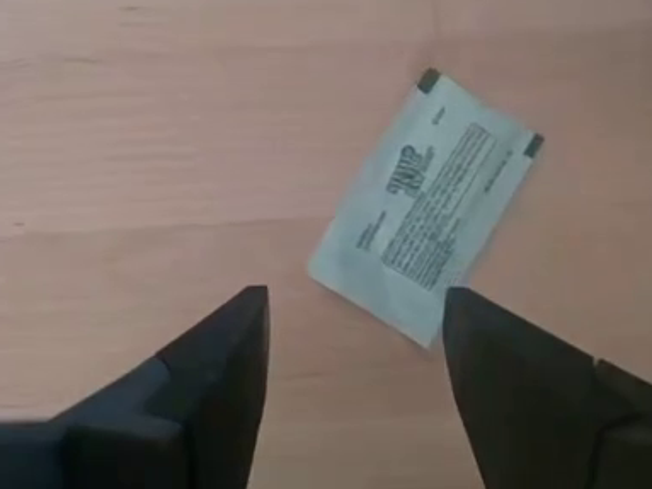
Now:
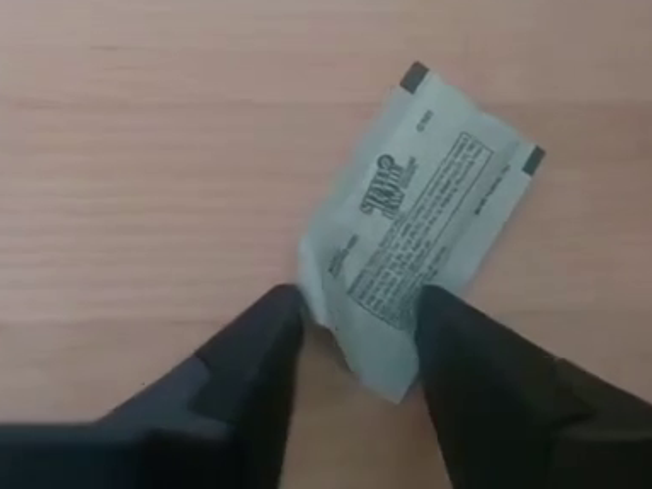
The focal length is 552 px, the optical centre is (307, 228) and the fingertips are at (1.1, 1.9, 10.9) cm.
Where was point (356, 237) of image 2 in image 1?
[385, 213]
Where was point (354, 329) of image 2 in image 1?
[383, 285]
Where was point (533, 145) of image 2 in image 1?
[532, 134]
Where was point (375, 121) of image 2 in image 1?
[397, 116]
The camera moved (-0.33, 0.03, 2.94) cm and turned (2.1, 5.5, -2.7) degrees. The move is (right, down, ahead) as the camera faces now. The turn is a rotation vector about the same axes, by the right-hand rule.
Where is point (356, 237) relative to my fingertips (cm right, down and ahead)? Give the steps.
In image 1: (385, 213)
Lens distortion: small
Corrected for the turn = (385, 213) rotated by (-2.1, -5.5, 2.7) degrees = (332, 236)
Disparity in x = 332 - 356 = -24 px
Pixels from centre = 332 - 307 = 25 px
Depth = (focal length · move right - pixels from centre · move ahead) / disparity = (552 · (-0.33) - 25 · 2.94) / (-24) = (-182.16 - 73.5) / (-24) = -255.66 / (-24) = 10.7 cm
Right of the camera = (x - centre x) · depth / focal length = (356 - 307) · 10.7 / 552 = 0.9 cm
Down from the camera = (y - centre y) · depth / focal length = (237 - 228) · 10.7 / 552 = 0.2 cm
Offset = (right, down, depth) - fingertips = (0.9, 0.2, 10.7) - (1.1, 1.9, 10.9) = (-0.2, -1.7, -0.2) cm
Between the fingers? maybe
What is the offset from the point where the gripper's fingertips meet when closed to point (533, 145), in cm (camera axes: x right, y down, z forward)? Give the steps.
In image 1: (532, 134)
Lens distortion: small
Corrected for the turn = (532, 134) rotated by (-2.1, -5.5, 2.7) degrees = (475, 167)
Disparity in x = 475 - 533 = -58 px
Pixels from centre = 475 - 307 = 168 px
Depth = (focal length · move right - pixels from centre · move ahead) / disparity = (552 · (-0.33) - 168 · 2.94) / (-58) = (-182.16 - 493.92) / (-58) = -676.08 / (-58) = 11.7 cm
Right of the camera = (x - centre x) · depth / focal length = (533 - 307) · 11.7 / 552 = 4.8 cm
Down from the camera = (y - centre y) · depth / focal length = (145 - 228) · 11.7 / 552 = -1.8 cm
Offset = (right, down, depth) - fingertips = (4.8, -1.8, 11.7) - (1.1, 1.9, 10.9) = (3.7, -3.7, 0.8) cm
Between the fingers? no
